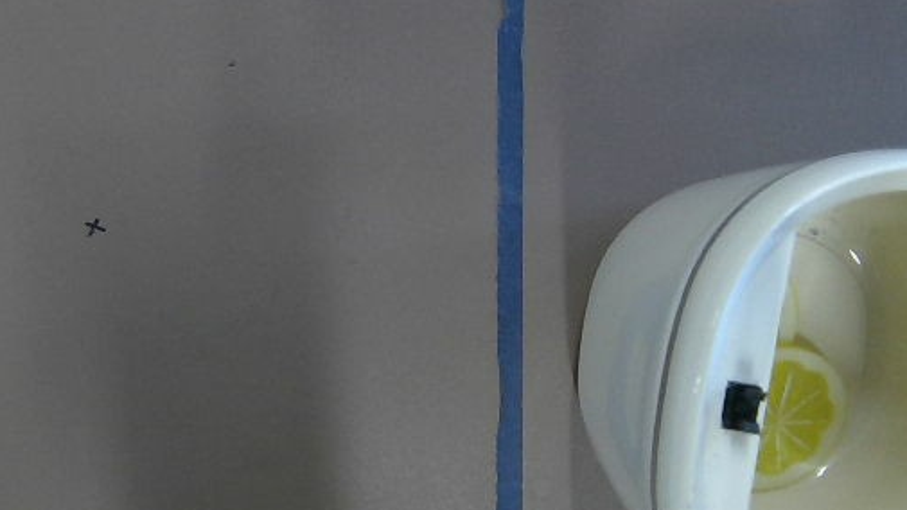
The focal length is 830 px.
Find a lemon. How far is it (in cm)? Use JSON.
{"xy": [805, 397], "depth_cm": 32.2}
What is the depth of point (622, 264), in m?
0.285
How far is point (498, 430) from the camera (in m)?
0.334
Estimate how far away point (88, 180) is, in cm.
33.5
